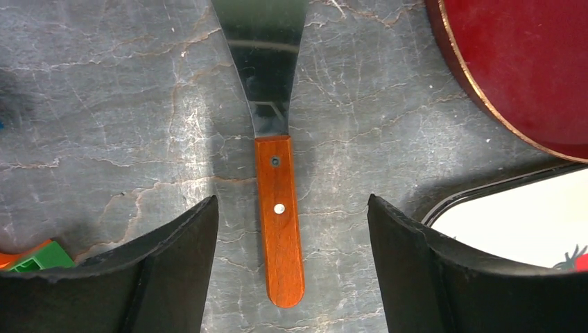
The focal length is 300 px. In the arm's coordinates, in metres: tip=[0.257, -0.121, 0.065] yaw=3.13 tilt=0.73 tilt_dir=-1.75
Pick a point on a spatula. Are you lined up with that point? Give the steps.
Spatula: at (262, 23)
Spot straight below the gripper: (286, 187)
Offset right in the picture ~ -0.012 m
Offset up in the picture ~ 0.099 m
Picture right, in the arm's axes = (cos(yaw), sin(yaw)) = (cos(3.13), sin(3.13)) = (-1.000, 0.012)
Picture up, in the arm's axes = (-sin(yaw), cos(yaw)) = (-0.012, -1.000)
Move = offset right * picture right + offset up * picture up = -0.012 * (-1.000, 0.012) + 0.099 * (-0.012, -1.000) = (0.011, -0.099) m
Goal = tip + move = (0.257, -0.121) + (0.011, -0.099) = (0.268, -0.220) m
Distance to move = sqrt(0.011**2 + (-0.099)**2) = 0.100 m
Lined up (within 0.02 m)? 0.100 >= 0.02, so no
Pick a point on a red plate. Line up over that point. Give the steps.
Red plate: at (513, 43)
Spot straight below the gripper: (286, 187)
Offset right in the picture ~ 0.160 m
Offset up in the picture ~ 0.093 m
Picture right, in the arm's axes = (cos(yaw), sin(yaw)) = (cos(3.13), sin(3.13)) = (-1.000, 0.012)
Picture up, in the arm's axes = (-sin(yaw), cos(yaw)) = (-0.012, -1.000)
Move = offset right * picture right + offset up * picture up = 0.160 * (-1.000, 0.012) + 0.093 * (-0.012, -1.000) = (-0.161, -0.091) m
Goal = tip + move = (0.257, -0.121) + (-0.161, -0.091) = (0.096, -0.212) m
Distance to move = sqrt((-0.161)**2 + (-0.091)**2) = 0.185 m
Lined up already (within 0.02 m)? 0.185 >= 0.02, so no
